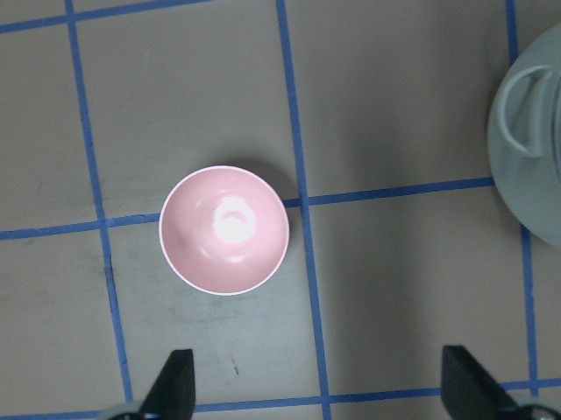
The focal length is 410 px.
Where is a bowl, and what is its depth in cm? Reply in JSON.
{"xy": [224, 234], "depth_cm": 46.5}
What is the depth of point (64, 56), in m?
0.464
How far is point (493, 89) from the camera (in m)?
0.436
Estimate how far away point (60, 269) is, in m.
0.489
